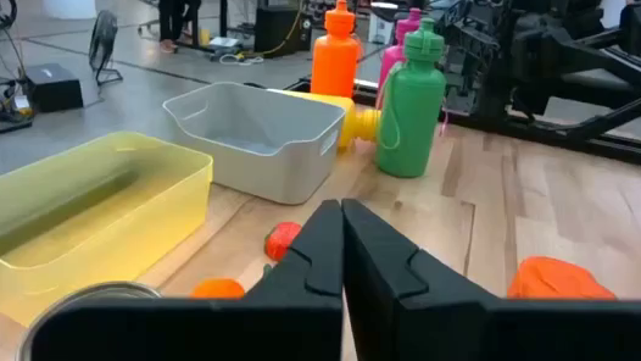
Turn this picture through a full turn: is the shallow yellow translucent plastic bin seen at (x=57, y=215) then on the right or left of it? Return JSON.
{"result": "left"}
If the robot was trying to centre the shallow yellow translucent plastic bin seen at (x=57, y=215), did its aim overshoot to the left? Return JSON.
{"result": "no"}
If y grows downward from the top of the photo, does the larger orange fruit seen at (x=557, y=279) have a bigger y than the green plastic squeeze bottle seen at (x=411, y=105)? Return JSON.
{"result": "yes"}
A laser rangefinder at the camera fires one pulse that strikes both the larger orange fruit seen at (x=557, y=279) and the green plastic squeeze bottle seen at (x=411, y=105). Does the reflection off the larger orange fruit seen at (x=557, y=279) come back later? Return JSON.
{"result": "no"}
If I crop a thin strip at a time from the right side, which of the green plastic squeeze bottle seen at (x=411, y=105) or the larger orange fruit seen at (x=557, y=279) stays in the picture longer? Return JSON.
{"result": "the green plastic squeeze bottle"}
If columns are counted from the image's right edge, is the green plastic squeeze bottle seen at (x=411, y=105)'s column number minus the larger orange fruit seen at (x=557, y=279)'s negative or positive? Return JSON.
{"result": "positive"}
